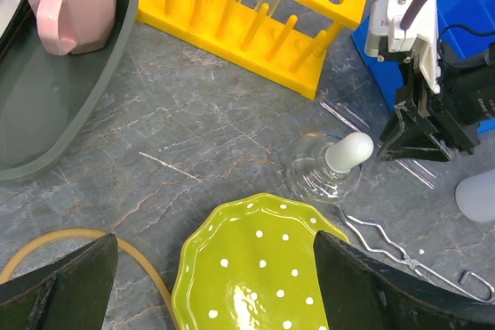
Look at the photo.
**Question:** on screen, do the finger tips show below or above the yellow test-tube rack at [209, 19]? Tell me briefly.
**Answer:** In the image, the finger tips are below the yellow test-tube rack at [209, 19].

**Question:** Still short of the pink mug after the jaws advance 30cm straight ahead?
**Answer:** No

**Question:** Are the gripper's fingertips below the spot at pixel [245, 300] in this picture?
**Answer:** No.

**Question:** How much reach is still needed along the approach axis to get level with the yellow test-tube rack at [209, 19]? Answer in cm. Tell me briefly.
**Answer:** Approx. 33.9cm.

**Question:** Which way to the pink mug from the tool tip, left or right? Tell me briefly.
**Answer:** Left!

